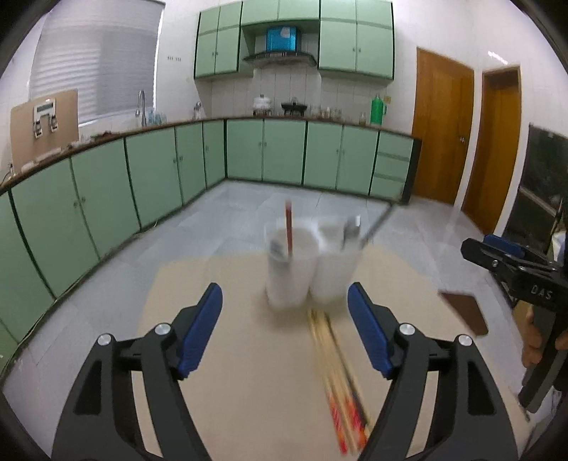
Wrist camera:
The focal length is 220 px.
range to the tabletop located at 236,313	325 millimeters
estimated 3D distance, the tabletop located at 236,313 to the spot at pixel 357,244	215 millimeters
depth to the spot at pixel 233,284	379 millimeters
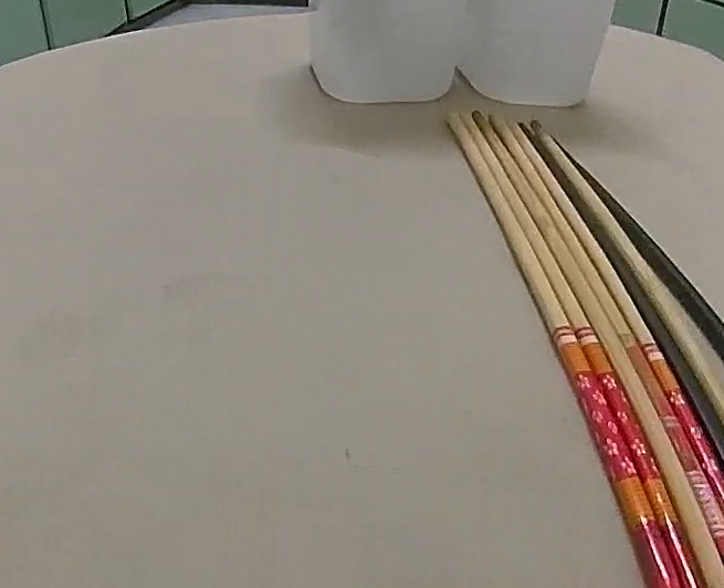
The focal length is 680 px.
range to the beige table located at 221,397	166 millimeters
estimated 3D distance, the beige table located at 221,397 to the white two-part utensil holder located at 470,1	223 millimeters
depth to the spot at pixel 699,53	446 millimeters
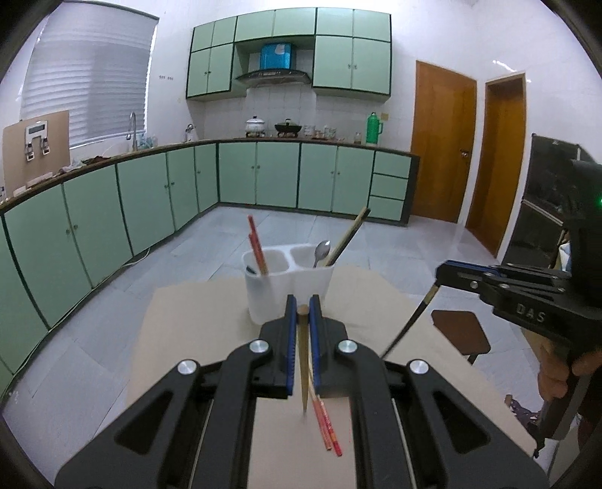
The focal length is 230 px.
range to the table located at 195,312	403 millimeters
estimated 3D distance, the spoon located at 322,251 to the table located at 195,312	270 millimeters
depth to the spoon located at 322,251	402 millimeters
